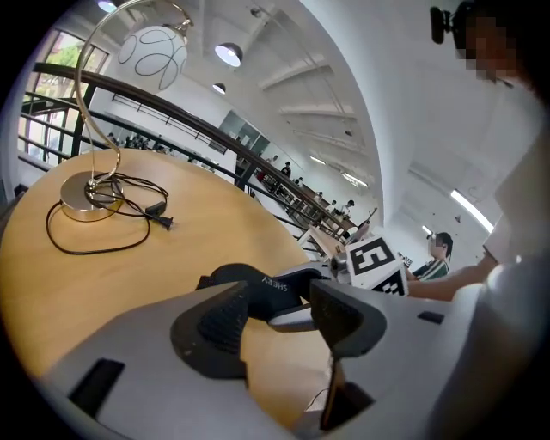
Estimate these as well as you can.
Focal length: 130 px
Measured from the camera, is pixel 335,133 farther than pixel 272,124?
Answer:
no
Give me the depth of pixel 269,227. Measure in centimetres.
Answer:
67 cm
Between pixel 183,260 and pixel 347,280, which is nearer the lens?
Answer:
pixel 347,280
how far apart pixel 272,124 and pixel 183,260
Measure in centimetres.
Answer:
655 cm
